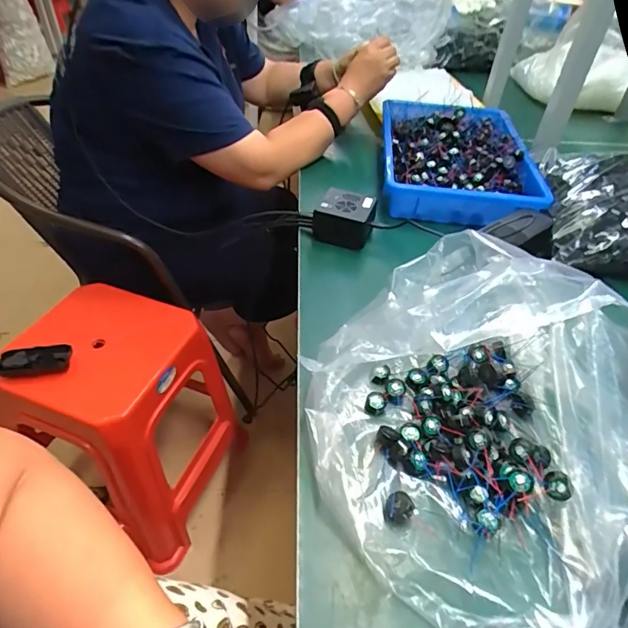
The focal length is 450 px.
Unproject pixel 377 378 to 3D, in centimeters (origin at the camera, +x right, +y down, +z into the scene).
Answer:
(6.6, 6.8, 47.7)

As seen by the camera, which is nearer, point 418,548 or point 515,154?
point 418,548

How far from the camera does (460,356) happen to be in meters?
0.496

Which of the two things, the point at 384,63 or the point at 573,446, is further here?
the point at 384,63

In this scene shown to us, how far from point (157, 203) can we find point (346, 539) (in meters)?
0.861

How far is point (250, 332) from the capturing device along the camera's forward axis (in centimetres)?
146.6

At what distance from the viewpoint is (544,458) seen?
1.342 ft

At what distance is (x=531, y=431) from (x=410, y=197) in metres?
0.388

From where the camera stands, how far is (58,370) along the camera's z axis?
32.74 inches

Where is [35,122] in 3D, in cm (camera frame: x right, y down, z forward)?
(-73.8, -50.7, 120.3)

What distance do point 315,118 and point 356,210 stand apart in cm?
29.5

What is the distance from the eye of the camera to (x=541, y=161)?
2.443 feet

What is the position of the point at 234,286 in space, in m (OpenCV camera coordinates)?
(-0.182, -0.063, 1.045)

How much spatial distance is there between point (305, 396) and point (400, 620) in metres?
0.186

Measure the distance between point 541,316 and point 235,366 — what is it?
133.4 cm

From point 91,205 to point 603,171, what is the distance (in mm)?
918

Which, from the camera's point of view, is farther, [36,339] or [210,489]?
[210,489]

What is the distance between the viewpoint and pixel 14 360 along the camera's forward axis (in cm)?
79.4

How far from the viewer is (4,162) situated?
3.465 ft

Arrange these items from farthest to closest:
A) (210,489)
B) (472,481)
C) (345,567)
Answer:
(210,489), (472,481), (345,567)

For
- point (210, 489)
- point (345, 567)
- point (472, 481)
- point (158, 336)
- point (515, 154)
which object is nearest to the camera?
point (345, 567)

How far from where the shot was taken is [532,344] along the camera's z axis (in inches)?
18.39

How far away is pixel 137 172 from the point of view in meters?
0.918
